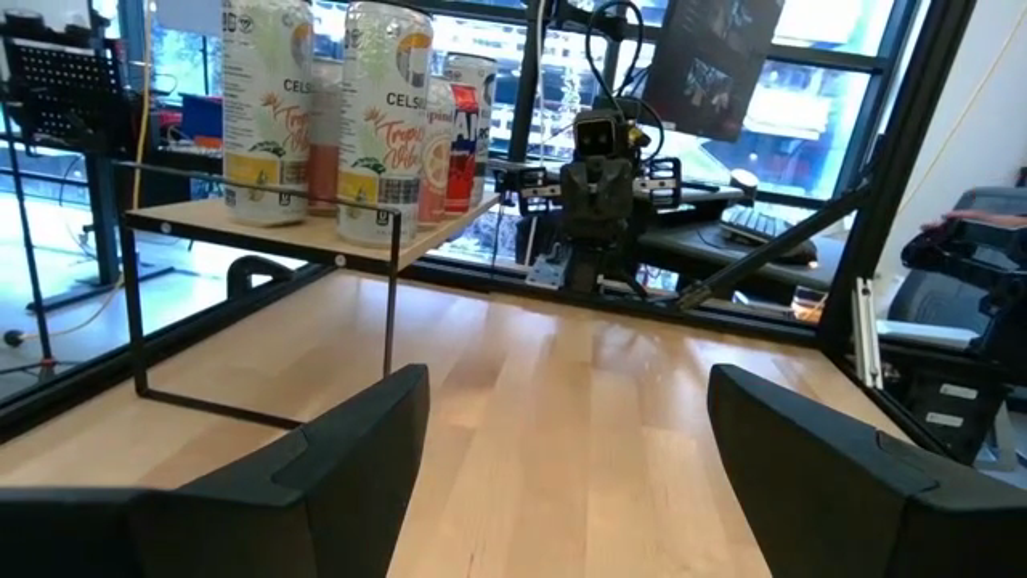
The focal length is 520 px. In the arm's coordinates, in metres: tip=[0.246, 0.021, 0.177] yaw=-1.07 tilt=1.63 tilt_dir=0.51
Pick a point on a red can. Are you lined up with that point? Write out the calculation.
Red can: at (466, 121)
Going straight down, the gripper lands: below the picture
Gap right in the picture ≈ -0.068 m
Gap up in the picture ≈ 0.397 m
Picture right, in the arm's axes = (cos(yaw), sin(yaw)) = (cos(-1.07), sin(-1.07)) = (0.480, -0.877)
Picture up, in the arm's axes = (-sin(yaw), cos(yaw)) = (0.877, 0.480)
Move = gap right × picture right + gap up × picture up = -0.068 × (0.480, -0.877) + 0.397 × (0.877, 0.480) = (0.316, 0.250) m
New position = tip + move = (0.246, 0.021) + (0.316, 0.250) = (0.562, 0.271) m
Distance to move = √(0.316² + 0.250²) = 0.403 m
Lined up (within 0.02 m)? 0.403 ≥ 0.02, so no
